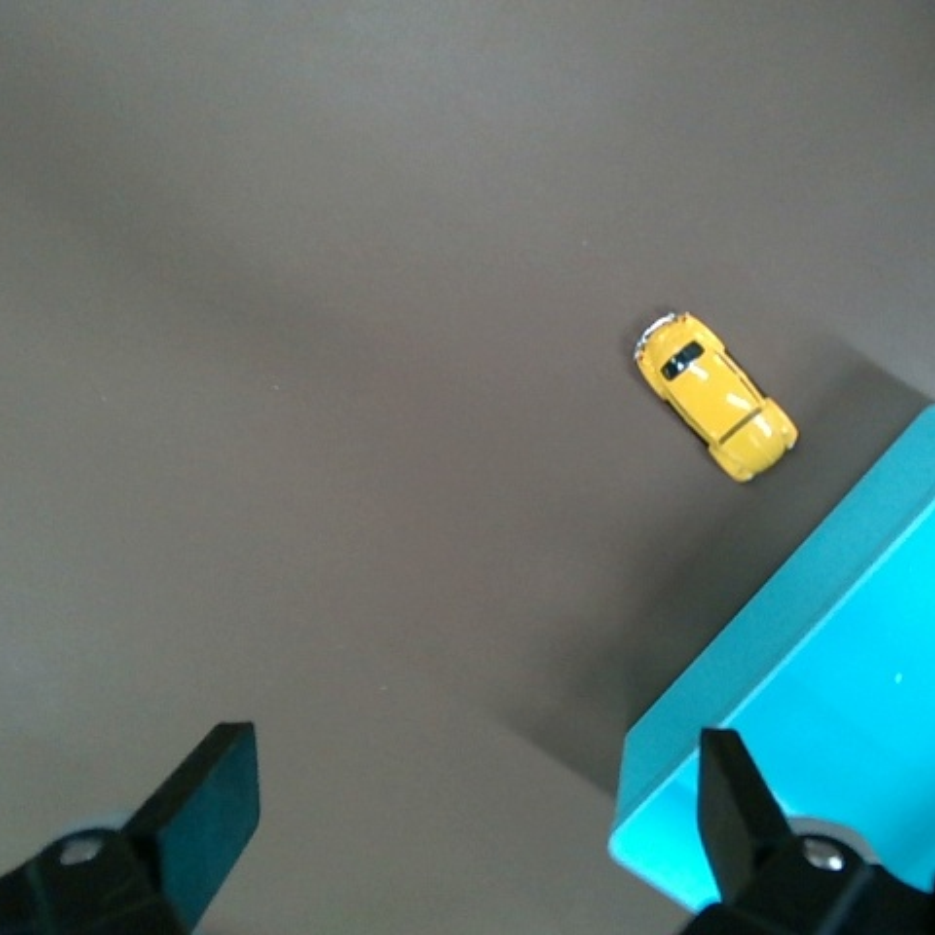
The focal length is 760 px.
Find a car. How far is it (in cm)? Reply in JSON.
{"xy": [719, 398], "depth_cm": 42.5}
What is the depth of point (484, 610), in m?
0.50
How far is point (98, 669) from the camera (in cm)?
54.2
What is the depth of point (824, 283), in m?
0.43
